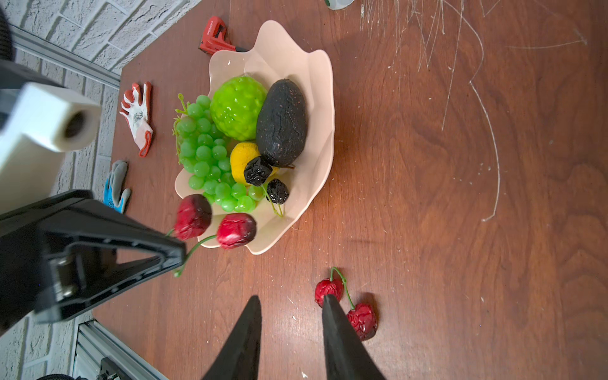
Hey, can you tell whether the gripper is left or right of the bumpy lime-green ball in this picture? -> right
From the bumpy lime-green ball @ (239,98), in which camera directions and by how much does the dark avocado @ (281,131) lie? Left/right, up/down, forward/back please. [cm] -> right by 5.0 cm, down by 4.1 cm, back by 2.1 cm
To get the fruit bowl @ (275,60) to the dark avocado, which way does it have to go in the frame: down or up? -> down
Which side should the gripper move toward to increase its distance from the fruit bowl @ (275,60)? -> right
